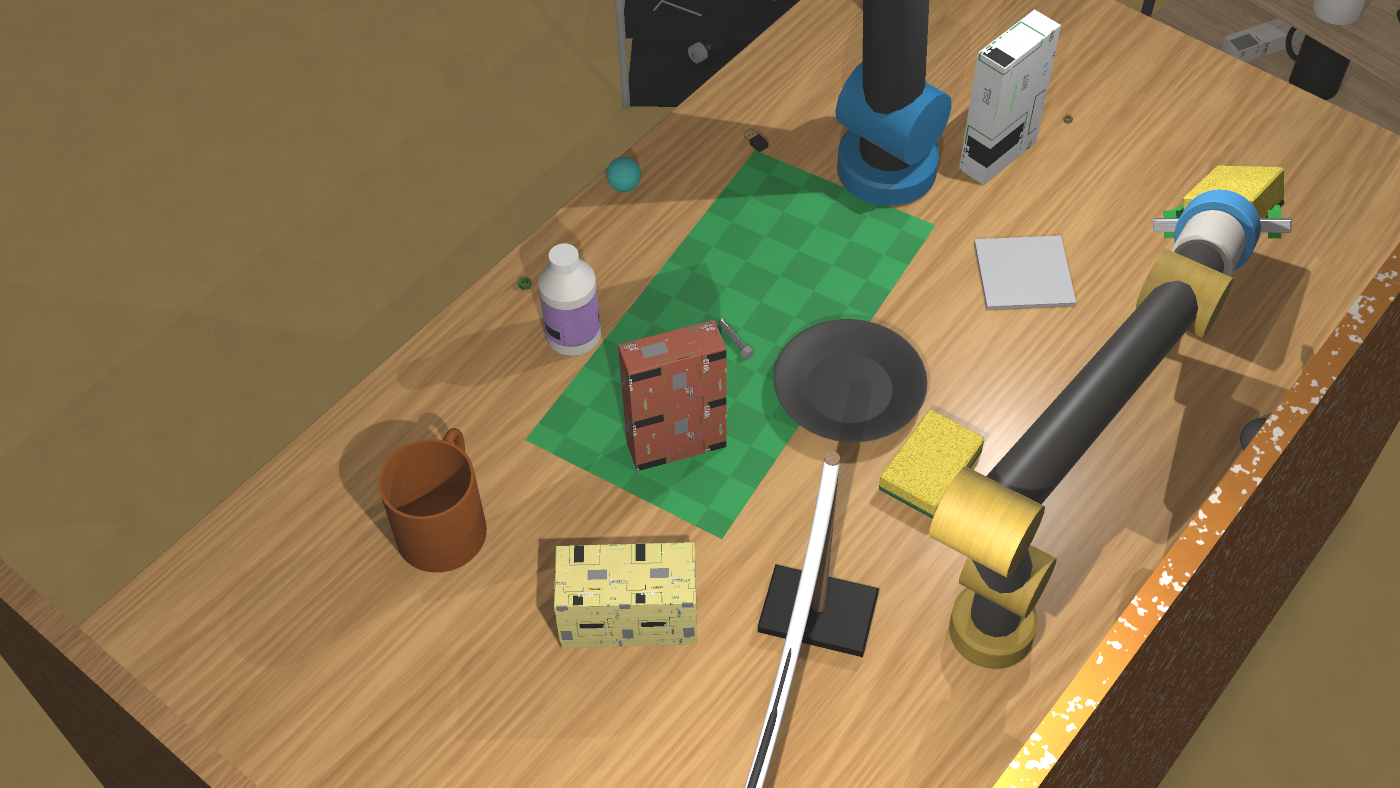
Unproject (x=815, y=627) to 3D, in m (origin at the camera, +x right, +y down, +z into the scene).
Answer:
(0.108, 0.218, 1.532)

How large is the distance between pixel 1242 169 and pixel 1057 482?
61.8cm

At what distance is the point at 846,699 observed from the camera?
1504mm

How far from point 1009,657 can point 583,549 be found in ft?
1.321

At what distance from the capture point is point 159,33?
10.003 feet

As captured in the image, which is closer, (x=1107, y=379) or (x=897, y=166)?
(x=1107, y=379)

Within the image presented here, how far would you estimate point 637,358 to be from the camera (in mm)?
1530

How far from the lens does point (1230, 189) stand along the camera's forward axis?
1660 mm

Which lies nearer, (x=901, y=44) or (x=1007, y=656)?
(x=1007, y=656)

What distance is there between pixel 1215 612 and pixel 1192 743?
36.61 inches

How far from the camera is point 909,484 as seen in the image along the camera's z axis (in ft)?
5.285

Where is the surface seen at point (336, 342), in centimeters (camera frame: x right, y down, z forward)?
(-58.0, -8.2, 261.4)

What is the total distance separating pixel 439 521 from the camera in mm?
1518

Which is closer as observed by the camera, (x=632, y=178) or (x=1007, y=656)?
(x=1007, y=656)

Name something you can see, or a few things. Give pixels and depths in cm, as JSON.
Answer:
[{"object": "box", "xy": [1008, 96], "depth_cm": 178.2}, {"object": "tile", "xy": [1024, 272], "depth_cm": 179.4}]

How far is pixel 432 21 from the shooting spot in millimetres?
3057

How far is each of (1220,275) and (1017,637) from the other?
0.373 meters

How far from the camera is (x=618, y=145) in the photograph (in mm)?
2861
